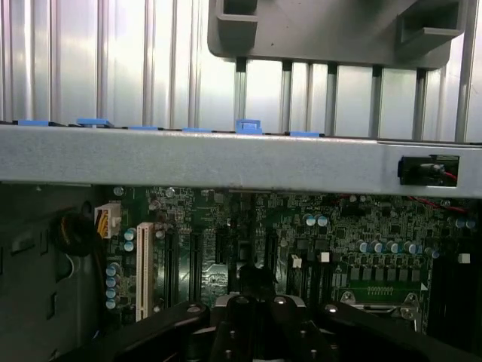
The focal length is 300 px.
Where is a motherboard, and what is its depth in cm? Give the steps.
Location: (362, 250)
Opposite edges: (106, 255), (432, 262)
Span in pixels = sqrt((432 - 106)**2 + (262 - 255)**2) = 326 px
True span ~ 27.3 cm
Depth = focal length * true span / span in pixels = 300 * 27.3 / 326 = 25.1 cm
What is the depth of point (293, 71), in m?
0.255
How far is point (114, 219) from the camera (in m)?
0.226
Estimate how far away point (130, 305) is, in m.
0.245
